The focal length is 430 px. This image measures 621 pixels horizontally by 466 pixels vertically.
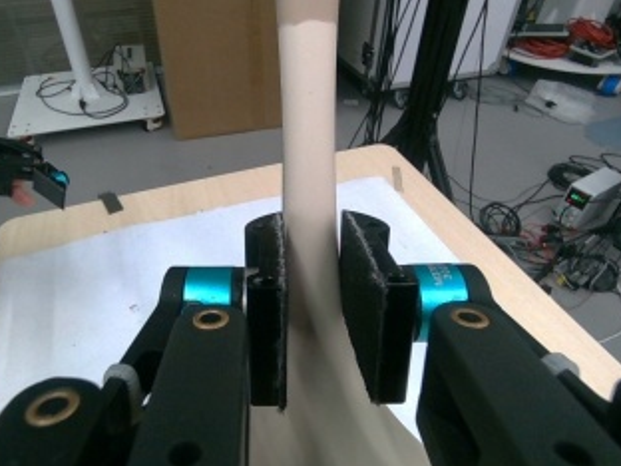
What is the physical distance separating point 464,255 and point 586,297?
1.064m

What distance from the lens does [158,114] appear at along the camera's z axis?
188.0 centimetres

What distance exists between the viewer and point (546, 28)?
246.6 centimetres

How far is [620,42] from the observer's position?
2.404m

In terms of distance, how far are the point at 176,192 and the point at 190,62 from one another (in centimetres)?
132.9

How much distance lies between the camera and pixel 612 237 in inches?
59.04

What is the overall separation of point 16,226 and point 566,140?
7.245 ft

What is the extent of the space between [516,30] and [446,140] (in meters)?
0.962

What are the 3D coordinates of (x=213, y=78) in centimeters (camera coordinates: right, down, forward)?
(-41.3, -65.6, 180.5)

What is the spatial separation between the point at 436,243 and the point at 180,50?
153.6 cm

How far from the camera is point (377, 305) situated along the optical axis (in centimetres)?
8.1

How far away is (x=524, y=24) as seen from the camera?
2511 millimetres

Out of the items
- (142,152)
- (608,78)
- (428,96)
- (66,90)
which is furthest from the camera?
(608,78)

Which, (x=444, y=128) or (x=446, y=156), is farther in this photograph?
(x=444, y=128)

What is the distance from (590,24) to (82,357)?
9.282ft

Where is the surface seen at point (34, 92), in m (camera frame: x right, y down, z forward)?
(-1.356, -0.692, 1.993)

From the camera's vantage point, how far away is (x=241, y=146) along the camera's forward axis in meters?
1.870

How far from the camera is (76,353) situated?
0.387 meters

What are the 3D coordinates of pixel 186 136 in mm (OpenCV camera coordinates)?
(-567, -439, 1918)

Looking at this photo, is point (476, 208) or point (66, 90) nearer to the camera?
point (476, 208)

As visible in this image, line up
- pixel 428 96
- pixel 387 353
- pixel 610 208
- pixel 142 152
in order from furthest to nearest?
pixel 142 152 > pixel 610 208 > pixel 428 96 > pixel 387 353

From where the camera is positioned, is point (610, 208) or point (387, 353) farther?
point (610, 208)

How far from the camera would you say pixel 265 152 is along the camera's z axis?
184.5 centimetres
